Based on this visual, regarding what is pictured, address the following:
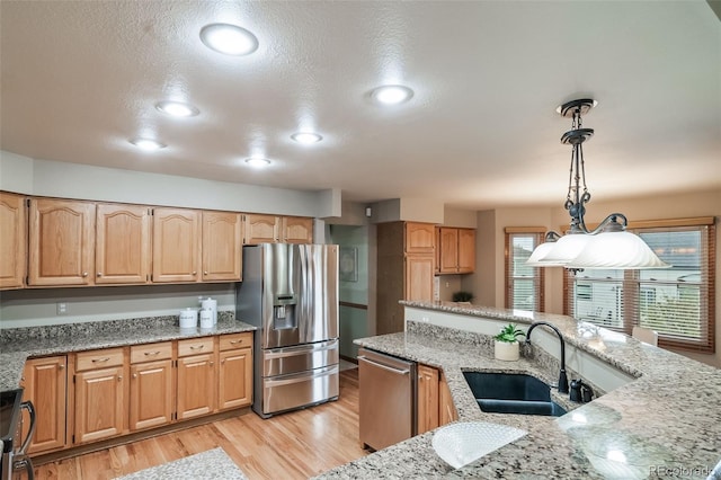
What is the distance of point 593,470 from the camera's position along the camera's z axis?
0.76 m

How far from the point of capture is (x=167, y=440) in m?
3.46

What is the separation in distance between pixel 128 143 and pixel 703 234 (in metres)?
6.20

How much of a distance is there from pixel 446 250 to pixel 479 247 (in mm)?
737

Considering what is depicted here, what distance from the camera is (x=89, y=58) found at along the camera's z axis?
5.02 ft

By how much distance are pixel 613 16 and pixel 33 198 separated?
3974 millimetres

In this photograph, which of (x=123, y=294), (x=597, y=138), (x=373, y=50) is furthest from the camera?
(x=123, y=294)

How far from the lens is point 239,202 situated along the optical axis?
166 inches

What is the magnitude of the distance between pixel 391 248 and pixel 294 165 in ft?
8.38

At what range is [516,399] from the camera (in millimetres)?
2434

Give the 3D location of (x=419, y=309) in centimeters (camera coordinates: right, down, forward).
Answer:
(56, 65, 365)

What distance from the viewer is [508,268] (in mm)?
6340

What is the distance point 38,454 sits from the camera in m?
2.96

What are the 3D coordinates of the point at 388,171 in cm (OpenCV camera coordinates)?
(26, -64, 360)

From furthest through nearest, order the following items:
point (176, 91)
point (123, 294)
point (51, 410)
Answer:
1. point (123, 294)
2. point (51, 410)
3. point (176, 91)

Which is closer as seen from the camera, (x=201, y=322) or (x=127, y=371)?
(x=127, y=371)

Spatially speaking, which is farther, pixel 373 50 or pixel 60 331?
pixel 60 331

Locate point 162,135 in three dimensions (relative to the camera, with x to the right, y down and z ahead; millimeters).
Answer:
(-1293, -681, 2527)

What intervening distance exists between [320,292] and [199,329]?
1286 mm

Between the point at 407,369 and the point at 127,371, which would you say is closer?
the point at 407,369

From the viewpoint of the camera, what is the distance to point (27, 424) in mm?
2961

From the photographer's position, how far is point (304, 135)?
2518 millimetres

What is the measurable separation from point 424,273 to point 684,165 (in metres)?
3.10
